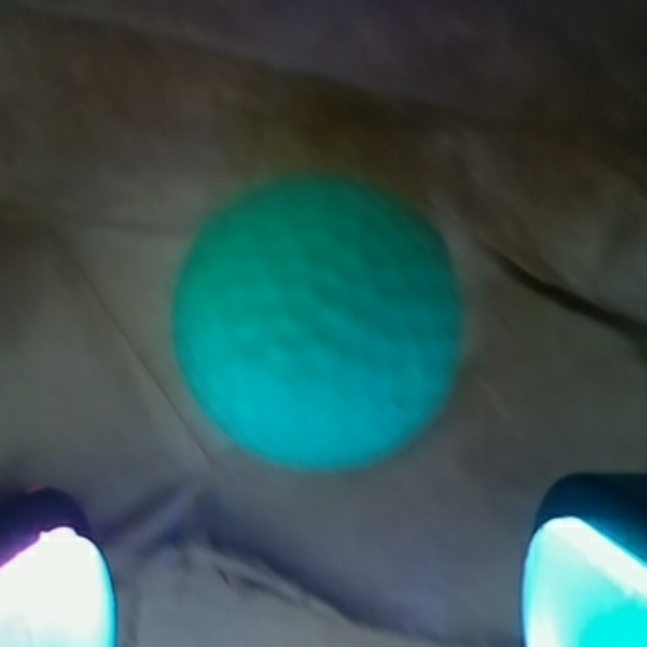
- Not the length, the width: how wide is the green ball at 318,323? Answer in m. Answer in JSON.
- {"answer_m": 0.04}
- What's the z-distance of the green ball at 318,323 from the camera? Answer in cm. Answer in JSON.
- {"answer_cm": 6}
